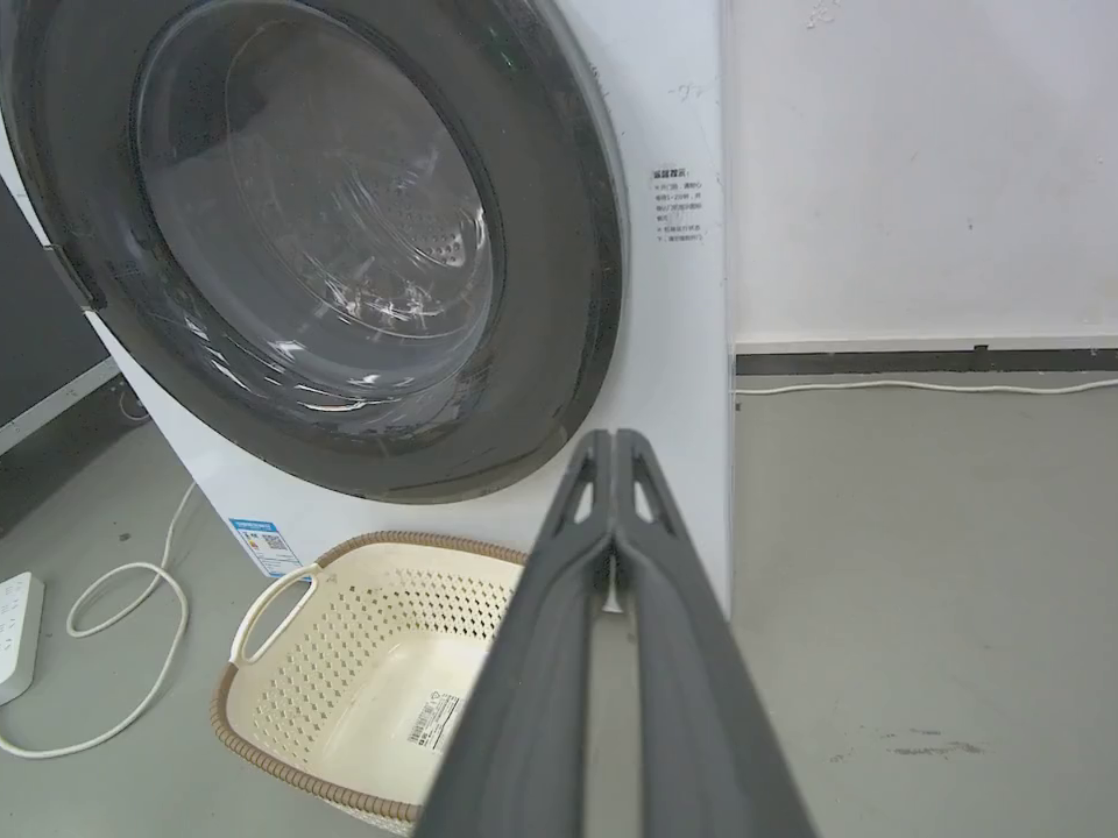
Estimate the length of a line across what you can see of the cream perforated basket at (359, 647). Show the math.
Physical span ≈ 24.9 cm
Endpoints: (300, 788), (408, 533)
Span in pixels = √((408 - 300)² + (788 - 533)²) = 277 px
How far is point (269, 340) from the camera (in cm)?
52.9
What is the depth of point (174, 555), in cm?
87.5
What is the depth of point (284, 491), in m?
0.64
